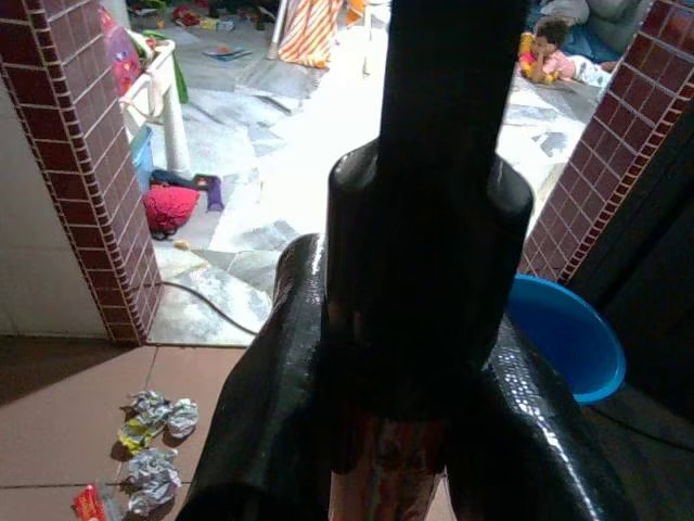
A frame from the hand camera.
Input: What's the depth of the surface at (440, 459) in this frame?
Output: 7.1 centimeters or so.
Input: What distance separates the red-brick pillar at (81, 163) from the camera?
Output: 63.5 centimeters or so.
Input: Could you work out the distance between the surface at (139, 404) and the red-brick pillar at (81, 163)?
Output: 44.6 centimeters or so.
Input: Is the surface at (139, 404) more than 40 centimeters from where the picture was taken? True or false?
Output: True.
Input: What depth would a depth sensor at the camera report for the surface at (234, 193)?
Output: Around 135.7 centimeters.
Input: Which one is more distant from the lens: the surface at (187, 271) or the surface at (257, 202)?
Output: The surface at (257, 202) is further away.
